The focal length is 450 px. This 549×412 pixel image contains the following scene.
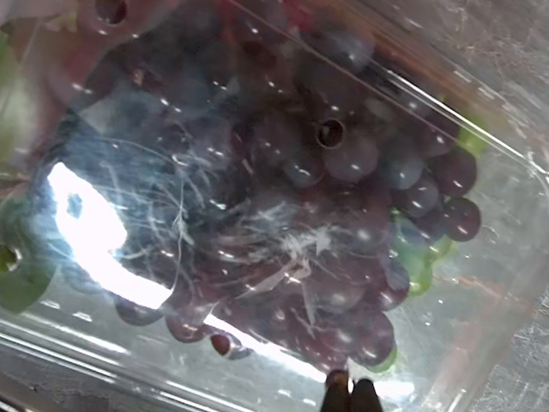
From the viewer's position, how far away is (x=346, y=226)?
0.14 meters

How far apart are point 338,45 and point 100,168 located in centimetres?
7.4

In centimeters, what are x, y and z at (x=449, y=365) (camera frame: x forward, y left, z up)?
(26.3, -10.5, -8.7)

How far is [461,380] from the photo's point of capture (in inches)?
10.48

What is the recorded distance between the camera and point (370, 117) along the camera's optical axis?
0.13 meters

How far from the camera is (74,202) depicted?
5.30 inches

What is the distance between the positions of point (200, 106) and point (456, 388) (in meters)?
0.23

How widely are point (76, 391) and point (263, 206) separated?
179 mm

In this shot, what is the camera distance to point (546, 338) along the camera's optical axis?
258 millimetres

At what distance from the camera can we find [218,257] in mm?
141

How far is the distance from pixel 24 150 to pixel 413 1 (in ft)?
0.54

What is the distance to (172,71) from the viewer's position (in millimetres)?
125

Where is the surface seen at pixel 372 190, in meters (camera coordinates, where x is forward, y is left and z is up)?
(0.136, -0.031, 0.005)

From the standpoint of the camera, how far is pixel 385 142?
13.3 centimetres

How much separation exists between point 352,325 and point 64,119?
10.2 centimetres

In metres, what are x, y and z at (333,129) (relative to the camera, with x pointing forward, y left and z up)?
(0.131, -0.018, 0.022)

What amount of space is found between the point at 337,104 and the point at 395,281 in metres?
0.06

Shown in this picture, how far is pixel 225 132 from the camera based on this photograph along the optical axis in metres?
0.13
